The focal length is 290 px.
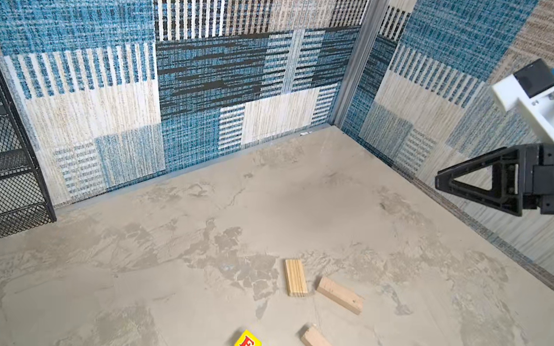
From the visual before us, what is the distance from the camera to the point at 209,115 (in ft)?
2.162

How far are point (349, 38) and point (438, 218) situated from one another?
1.570 feet

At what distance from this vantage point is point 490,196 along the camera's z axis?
0.337 m

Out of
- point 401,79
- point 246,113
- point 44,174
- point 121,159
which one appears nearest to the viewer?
point 44,174

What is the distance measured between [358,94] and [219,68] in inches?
18.34

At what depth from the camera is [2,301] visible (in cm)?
36.8

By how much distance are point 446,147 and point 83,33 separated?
0.786m

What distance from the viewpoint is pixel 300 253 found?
55.3 cm

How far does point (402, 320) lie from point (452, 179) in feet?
0.862

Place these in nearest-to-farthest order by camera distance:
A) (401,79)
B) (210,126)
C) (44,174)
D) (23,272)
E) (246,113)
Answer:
(23,272)
(44,174)
(210,126)
(246,113)
(401,79)

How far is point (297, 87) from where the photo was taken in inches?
31.59

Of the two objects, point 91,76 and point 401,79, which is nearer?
point 91,76

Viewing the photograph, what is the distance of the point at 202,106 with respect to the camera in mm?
634

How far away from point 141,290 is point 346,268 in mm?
360

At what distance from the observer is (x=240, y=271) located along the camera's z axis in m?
0.493

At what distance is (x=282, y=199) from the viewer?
2.130ft

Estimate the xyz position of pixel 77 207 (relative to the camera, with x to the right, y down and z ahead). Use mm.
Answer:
(-376, 61, 514)

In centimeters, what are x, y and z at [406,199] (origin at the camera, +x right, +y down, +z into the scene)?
(30.5, 6.3, 74.3)

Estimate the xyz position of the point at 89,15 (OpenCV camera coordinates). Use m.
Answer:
(-0.273, -0.212, 0.418)

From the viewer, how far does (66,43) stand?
0.416 metres

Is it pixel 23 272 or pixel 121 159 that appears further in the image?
pixel 121 159

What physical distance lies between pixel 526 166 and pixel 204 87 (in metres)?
0.520

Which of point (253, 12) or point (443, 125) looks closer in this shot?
point (253, 12)
